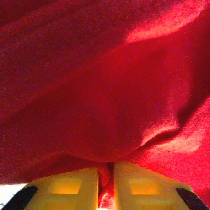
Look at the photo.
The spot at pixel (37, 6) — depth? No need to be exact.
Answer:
0.07 m
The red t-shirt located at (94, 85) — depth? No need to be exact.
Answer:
0.09 m
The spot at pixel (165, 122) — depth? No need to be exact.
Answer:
0.10 m
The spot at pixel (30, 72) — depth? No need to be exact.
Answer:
0.07 m
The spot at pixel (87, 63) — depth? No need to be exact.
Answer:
0.08 m
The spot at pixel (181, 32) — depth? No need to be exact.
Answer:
0.09 m
